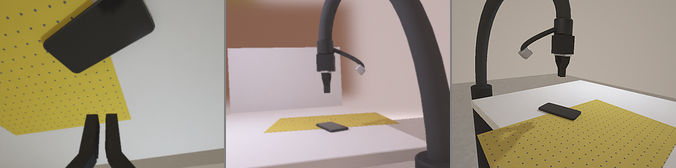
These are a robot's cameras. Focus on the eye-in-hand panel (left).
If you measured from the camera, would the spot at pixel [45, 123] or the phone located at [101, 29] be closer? The phone located at [101, 29] is in front.
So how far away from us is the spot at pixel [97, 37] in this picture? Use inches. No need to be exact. I'd estimate 8 inches.
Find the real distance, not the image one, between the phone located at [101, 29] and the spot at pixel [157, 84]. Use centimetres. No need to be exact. Somewhere around 15 centimetres.
